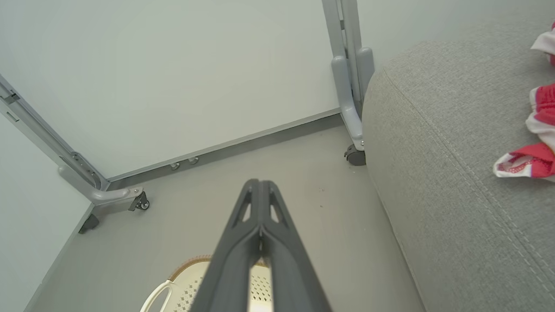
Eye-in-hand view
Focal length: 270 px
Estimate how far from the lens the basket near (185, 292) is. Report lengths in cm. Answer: approximately 49.3 centimetres
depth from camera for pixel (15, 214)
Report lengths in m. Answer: approximately 0.653 metres
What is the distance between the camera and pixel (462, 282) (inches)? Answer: approximately 9.9 inches
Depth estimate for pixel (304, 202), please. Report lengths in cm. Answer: approximately 71.8 centimetres
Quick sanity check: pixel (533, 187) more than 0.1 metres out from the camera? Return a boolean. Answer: true
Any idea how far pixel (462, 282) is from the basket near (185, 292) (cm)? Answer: approximately 44.9 centimetres
